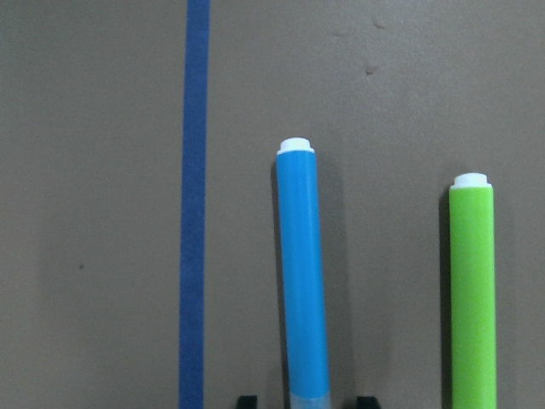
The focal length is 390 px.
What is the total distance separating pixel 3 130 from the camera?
172mm

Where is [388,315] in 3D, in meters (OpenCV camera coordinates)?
(0.047, 0.046, 0.159)

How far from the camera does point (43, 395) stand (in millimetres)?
160

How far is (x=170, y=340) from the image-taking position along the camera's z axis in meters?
0.16

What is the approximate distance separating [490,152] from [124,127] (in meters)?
0.16

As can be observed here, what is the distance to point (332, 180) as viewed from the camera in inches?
6.51

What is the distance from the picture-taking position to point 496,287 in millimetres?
159

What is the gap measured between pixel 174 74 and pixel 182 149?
0.03 meters

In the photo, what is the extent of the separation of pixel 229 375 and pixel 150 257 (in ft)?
0.19

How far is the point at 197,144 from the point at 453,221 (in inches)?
4.29

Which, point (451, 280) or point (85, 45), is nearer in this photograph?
point (451, 280)

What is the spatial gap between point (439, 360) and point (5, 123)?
20.9 centimetres

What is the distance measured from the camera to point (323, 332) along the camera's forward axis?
0.15 m

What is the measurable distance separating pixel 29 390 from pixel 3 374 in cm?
1.3

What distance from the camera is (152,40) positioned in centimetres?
17.3

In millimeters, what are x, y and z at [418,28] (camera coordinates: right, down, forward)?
(63, -76, 170)

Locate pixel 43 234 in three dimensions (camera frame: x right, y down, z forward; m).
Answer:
(-0.097, 0.013, 0.166)

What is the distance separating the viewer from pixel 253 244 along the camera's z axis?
164 mm

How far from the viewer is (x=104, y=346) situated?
0.16m
